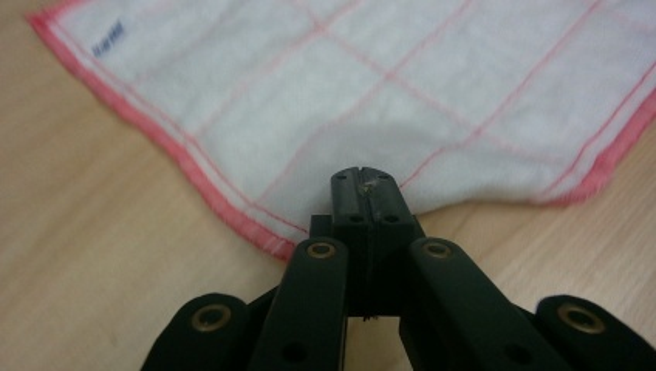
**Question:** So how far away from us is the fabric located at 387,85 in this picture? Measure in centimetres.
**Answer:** approximately 15.1 cm

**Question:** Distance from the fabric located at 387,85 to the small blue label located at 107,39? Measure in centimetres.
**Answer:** approximately 15.4 cm

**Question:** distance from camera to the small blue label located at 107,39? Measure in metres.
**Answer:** approximately 0.181 m

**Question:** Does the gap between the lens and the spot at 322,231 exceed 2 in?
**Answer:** yes

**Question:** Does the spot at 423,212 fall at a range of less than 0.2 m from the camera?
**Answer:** yes

